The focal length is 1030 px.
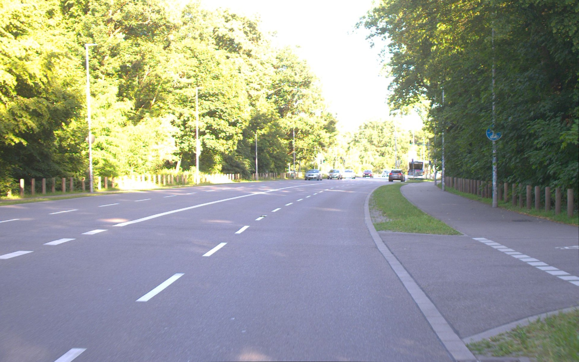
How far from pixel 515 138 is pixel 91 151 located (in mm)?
32111

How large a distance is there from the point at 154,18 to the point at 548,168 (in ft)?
150

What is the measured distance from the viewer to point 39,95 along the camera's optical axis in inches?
1763

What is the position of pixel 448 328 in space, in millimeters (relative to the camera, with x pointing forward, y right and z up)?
(9925, 1543, -1441)

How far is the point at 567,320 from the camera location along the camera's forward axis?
10.0 metres

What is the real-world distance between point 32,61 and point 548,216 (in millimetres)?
22122

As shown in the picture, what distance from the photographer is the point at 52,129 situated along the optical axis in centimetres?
4763

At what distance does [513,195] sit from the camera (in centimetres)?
4018

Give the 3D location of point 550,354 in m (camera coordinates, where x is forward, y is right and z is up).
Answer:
(8.42, 2.14, -1.43)

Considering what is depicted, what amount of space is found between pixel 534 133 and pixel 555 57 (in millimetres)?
2742

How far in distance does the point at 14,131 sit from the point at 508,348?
118ft

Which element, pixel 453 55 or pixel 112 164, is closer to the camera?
pixel 453 55

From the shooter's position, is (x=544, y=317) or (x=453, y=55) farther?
(x=453, y=55)

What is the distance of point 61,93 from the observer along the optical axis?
46.1m

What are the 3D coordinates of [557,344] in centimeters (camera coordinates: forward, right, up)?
(877, 229, -141)

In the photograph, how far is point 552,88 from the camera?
3253 cm

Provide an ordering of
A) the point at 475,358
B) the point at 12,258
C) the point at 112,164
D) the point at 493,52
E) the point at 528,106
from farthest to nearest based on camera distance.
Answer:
the point at 112,164
the point at 493,52
the point at 528,106
the point at 12,258
the point at 475,358

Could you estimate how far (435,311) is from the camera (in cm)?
1108

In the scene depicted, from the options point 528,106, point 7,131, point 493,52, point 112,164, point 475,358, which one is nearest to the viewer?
point 475,358

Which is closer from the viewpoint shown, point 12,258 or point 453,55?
point 12,258

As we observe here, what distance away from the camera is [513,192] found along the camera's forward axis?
1582 inches

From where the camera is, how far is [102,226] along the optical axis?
23.7m

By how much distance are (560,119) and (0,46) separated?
22.7 metres
